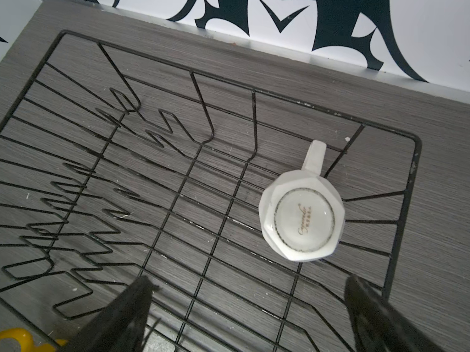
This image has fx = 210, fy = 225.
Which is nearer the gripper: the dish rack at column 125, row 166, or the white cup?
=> The white cup is closer.
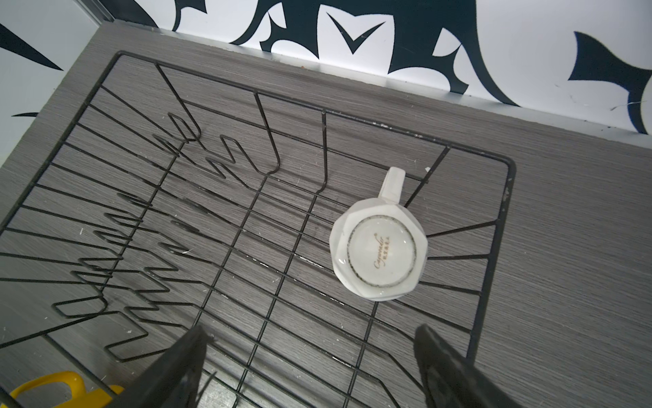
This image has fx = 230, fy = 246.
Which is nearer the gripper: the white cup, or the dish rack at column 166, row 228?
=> The white cup is closer.
